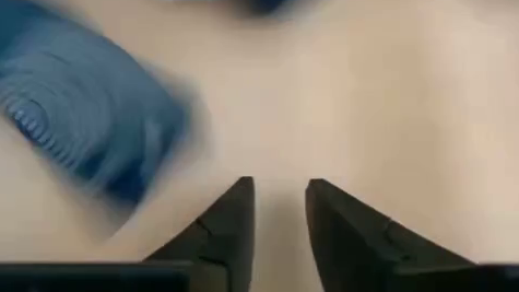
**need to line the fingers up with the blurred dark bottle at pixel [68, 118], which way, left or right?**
left

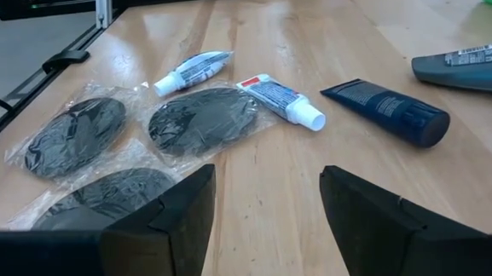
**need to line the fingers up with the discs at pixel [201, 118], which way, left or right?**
left

